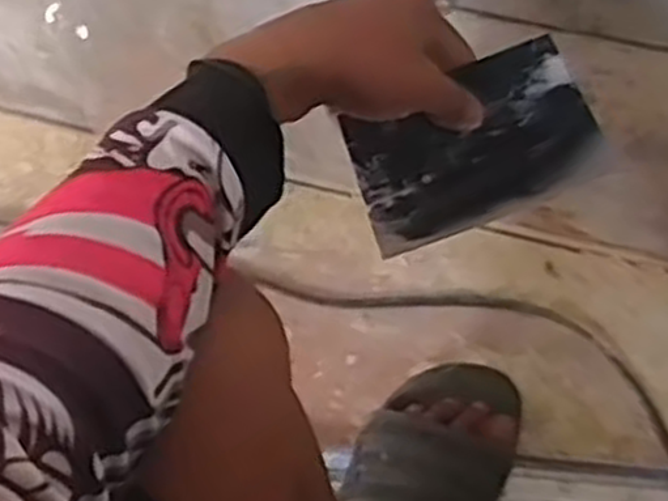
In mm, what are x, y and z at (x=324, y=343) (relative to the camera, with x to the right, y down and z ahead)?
(-6, 85, 920)

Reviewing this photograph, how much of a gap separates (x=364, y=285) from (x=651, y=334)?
26.7 cm

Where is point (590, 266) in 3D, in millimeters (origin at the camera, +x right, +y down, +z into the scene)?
(242, 14, 900)

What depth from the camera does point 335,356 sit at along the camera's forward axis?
91.8 centimetres

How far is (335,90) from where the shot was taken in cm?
45.4

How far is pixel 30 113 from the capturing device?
3.503ft

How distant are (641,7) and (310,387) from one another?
464mm

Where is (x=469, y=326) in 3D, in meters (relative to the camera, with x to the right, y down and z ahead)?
(0.129, 0.069, 0.909)

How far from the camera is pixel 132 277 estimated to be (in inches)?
13.50

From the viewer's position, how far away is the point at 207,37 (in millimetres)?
859

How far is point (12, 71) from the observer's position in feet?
3.325

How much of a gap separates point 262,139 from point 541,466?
0.508 m

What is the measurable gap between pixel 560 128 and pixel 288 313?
17.54 inches

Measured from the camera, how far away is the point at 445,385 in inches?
33.95

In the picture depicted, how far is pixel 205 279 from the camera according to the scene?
1.228ft

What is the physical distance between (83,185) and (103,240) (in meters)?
0.027

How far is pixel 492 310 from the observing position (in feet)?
2.964
